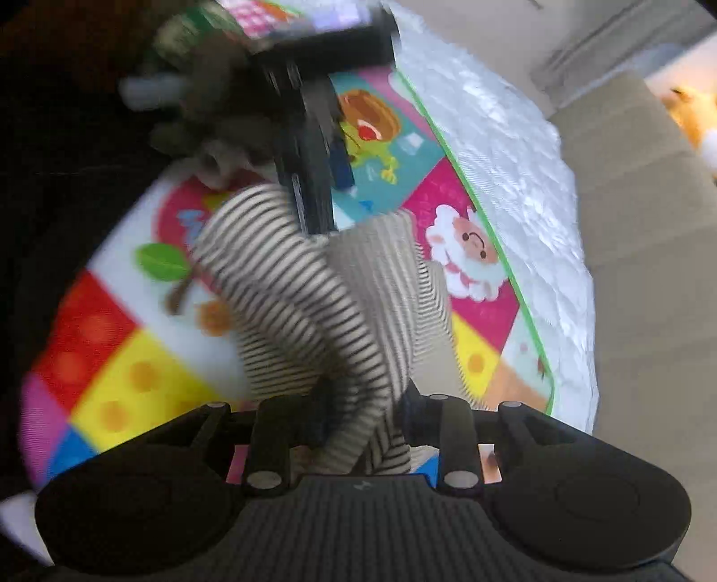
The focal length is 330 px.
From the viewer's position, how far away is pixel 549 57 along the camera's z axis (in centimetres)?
108.7

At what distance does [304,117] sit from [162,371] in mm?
201

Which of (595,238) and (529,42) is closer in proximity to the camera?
(595,238)

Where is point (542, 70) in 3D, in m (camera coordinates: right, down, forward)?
(0.835, -1.088, 1.134)

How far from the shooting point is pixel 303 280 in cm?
10.6

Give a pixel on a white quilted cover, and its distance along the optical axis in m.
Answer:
[515,178], 0.500 m

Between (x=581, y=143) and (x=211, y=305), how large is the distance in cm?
84.1

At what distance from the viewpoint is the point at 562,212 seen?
0.553 metres

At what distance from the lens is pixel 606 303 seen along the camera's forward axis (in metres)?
0.486

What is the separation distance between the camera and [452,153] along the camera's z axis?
0.437 m

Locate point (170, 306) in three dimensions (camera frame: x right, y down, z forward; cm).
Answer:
(-14.9, 0.4, 22.6)

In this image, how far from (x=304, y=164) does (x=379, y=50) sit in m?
0.088

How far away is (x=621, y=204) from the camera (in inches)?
19.56

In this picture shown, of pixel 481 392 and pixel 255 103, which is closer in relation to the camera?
pixel 255 103

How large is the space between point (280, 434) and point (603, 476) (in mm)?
72

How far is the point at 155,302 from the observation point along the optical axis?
0.221 metres

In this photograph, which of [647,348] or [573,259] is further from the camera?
[573,259]

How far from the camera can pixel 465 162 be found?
1.457 feet

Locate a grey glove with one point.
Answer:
(215, 80)

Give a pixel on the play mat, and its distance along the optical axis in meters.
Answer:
(112, 358), 0.195 meters
